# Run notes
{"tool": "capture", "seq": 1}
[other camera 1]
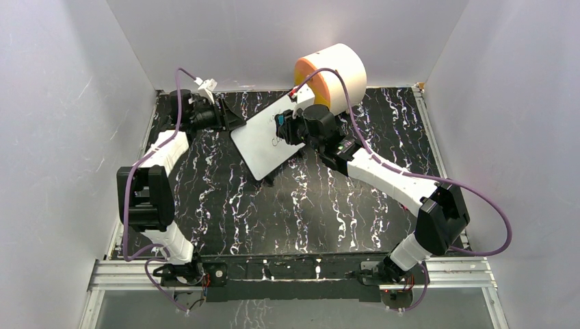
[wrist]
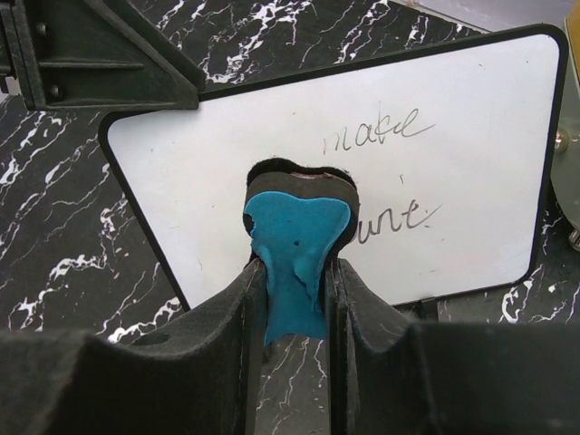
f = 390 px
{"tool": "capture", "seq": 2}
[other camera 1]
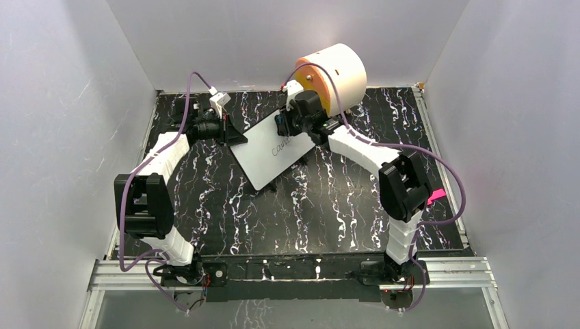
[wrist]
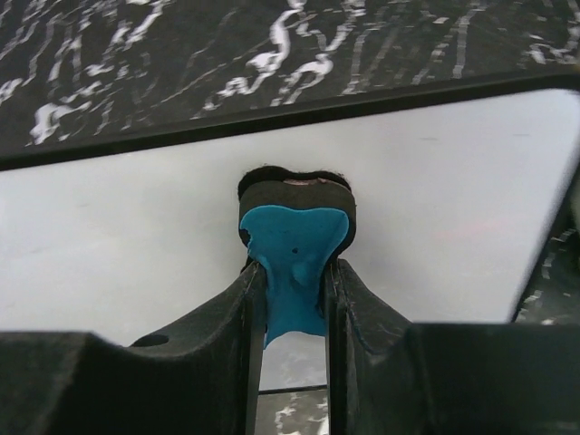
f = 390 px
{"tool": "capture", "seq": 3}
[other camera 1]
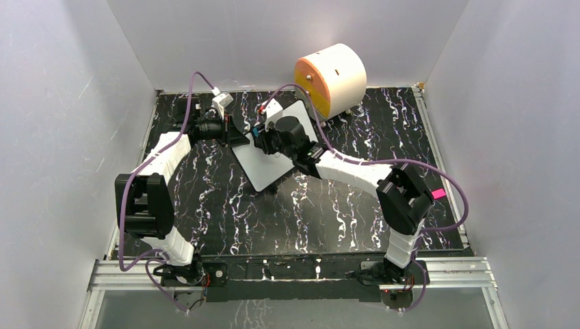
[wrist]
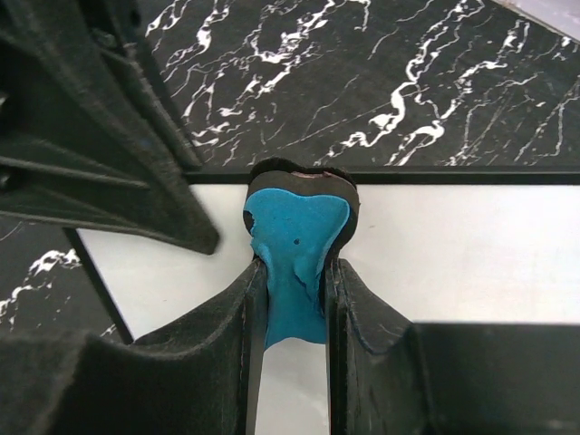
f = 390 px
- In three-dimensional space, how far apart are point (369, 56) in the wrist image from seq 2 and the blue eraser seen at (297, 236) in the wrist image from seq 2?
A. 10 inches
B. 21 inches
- A
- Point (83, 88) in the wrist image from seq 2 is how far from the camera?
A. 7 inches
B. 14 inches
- B
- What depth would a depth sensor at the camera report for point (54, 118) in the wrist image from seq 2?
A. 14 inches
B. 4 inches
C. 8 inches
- A
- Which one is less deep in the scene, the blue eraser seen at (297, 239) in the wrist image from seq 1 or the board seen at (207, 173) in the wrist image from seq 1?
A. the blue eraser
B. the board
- A
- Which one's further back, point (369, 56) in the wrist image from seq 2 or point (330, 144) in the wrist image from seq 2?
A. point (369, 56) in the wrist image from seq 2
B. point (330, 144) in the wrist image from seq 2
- A
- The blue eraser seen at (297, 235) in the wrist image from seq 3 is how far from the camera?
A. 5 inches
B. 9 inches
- A
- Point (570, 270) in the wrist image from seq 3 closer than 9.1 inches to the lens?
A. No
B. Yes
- B
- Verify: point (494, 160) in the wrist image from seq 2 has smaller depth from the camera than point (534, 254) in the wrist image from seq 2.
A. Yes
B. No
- A
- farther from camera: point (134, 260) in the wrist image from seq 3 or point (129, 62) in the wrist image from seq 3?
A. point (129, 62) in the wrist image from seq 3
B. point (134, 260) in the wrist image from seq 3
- B
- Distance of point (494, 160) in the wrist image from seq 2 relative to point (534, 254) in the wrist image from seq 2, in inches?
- 2 inches
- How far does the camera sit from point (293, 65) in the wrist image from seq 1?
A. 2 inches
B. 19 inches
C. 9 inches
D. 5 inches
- B
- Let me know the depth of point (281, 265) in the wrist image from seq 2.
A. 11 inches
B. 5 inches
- B
